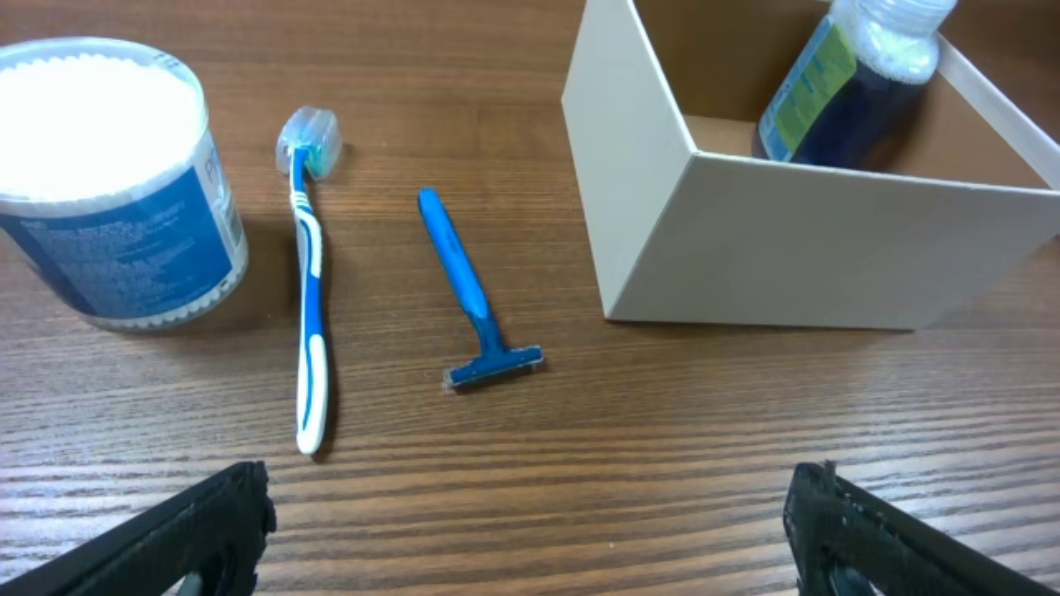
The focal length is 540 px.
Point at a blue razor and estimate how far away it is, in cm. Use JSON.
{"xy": [469, 302], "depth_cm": 23.8}
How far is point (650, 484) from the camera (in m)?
0.22
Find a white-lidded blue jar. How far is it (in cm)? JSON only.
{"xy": [106, 174], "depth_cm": 16.8}
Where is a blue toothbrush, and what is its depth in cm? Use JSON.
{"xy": [310, 290], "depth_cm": 23.4}
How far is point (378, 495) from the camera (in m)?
0.20
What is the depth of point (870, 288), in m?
0.26
